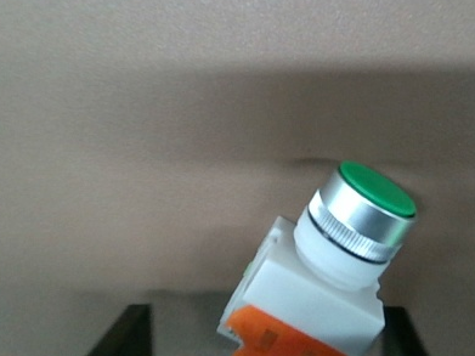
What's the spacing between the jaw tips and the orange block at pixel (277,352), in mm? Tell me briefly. It measures 36 mm.
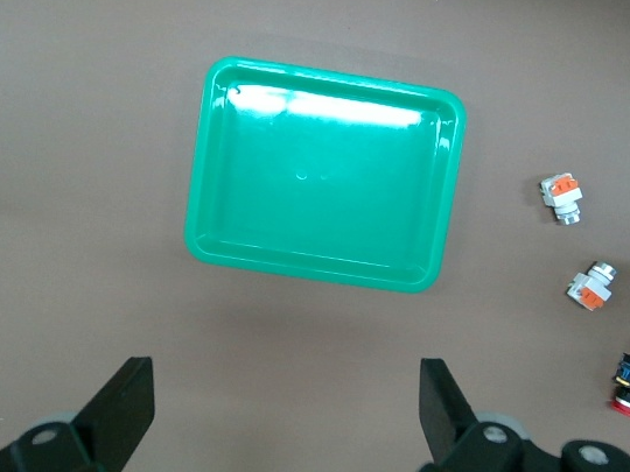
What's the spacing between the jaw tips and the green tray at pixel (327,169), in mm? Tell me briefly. It measures 444 mm.
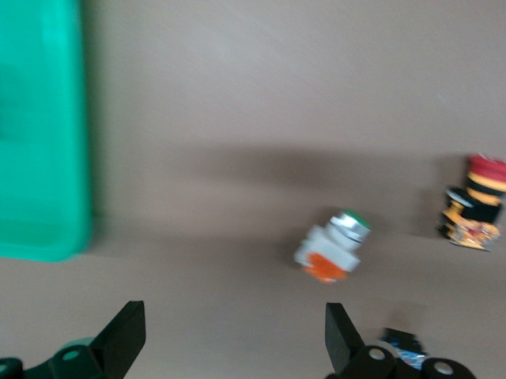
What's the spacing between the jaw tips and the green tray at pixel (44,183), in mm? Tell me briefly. It measures 230 mm.
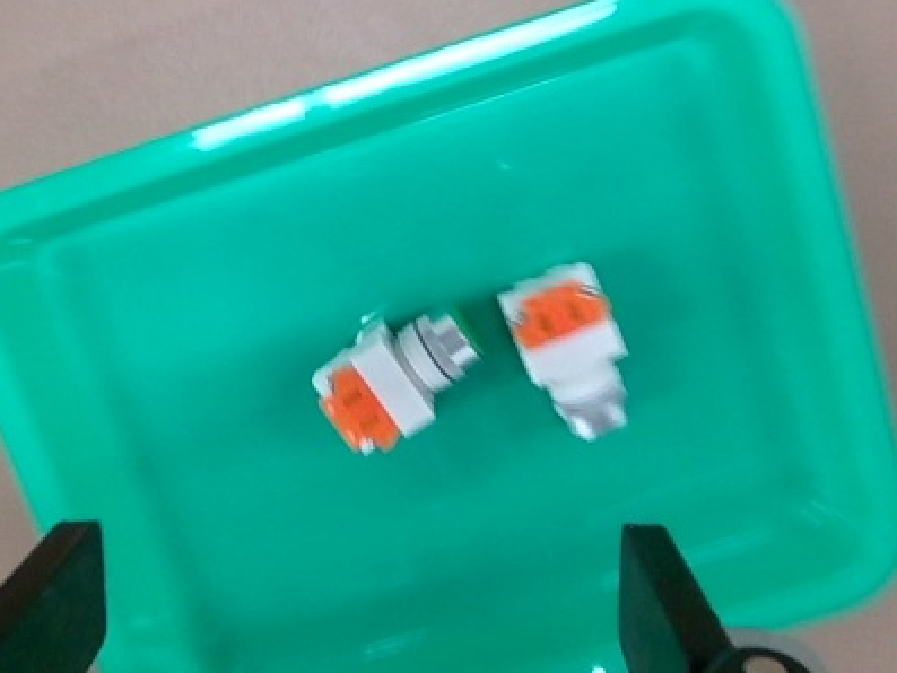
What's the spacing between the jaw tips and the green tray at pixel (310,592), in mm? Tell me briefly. It measures 239 mm.
